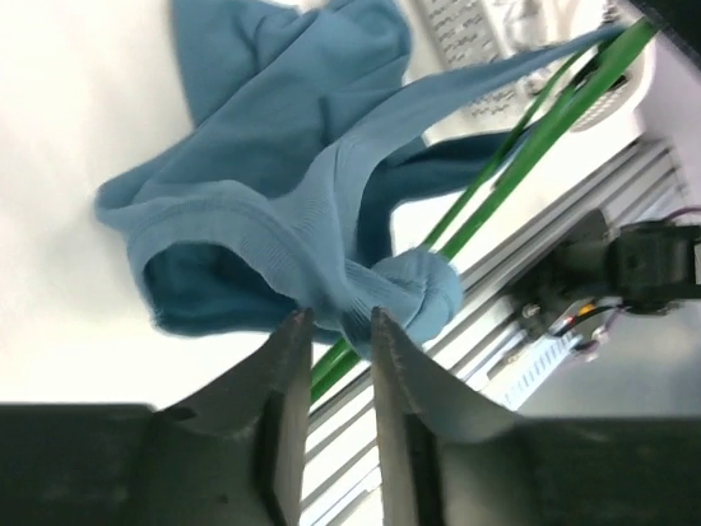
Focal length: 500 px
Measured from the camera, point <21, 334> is 29 cm away.
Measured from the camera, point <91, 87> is 32 cm away.
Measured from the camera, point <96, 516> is 3 cm away.
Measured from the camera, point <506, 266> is 53 cm away.
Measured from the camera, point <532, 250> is 55 cm away.
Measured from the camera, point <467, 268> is 50 cm away.
